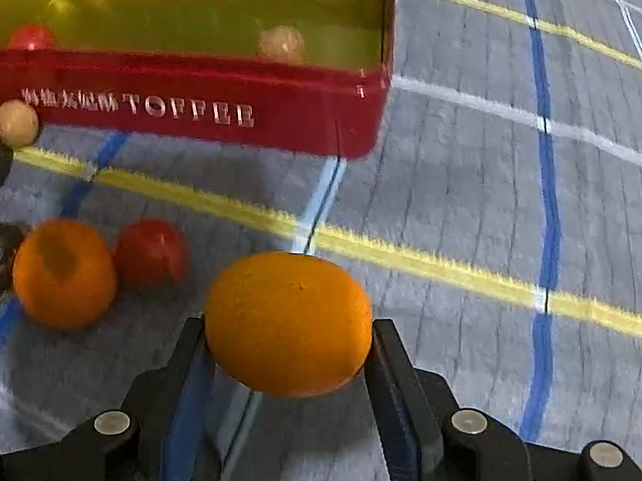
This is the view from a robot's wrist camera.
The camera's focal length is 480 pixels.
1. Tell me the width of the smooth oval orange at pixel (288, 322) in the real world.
0.039 m
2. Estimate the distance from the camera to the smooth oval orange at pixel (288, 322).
0.102 m
